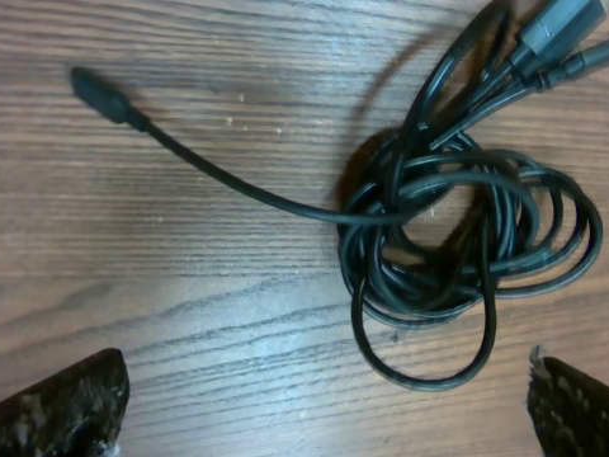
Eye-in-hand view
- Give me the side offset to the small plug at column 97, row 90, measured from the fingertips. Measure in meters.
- Looks like 0.088 meters to the left.
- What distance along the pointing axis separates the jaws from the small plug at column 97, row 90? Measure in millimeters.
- I'd say 90 millimeters.
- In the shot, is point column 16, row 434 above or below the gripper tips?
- In the shot, point column 16, row 434 is below the gripper tips.
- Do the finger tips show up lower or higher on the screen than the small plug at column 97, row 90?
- In the photo, the finger tips appear lower than the small plug at column 97, row 90.
